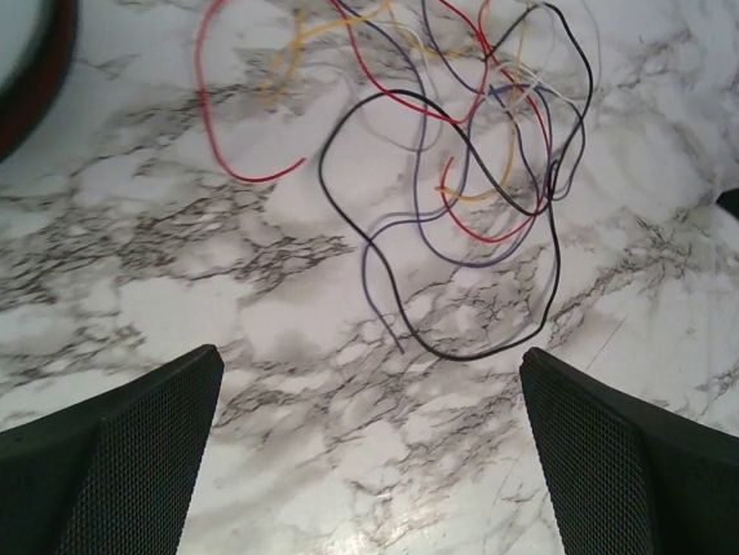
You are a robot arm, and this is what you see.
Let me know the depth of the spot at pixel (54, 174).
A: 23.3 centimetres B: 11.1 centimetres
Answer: A
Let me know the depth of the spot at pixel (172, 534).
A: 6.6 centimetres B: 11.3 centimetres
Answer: B
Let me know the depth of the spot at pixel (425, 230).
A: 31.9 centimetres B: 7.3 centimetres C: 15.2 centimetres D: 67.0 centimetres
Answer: A
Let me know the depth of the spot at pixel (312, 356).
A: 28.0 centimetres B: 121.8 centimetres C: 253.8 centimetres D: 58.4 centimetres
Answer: A
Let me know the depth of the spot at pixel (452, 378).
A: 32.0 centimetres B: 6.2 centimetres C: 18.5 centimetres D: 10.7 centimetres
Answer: A
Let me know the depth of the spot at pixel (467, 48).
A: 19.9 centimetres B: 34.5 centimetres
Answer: B
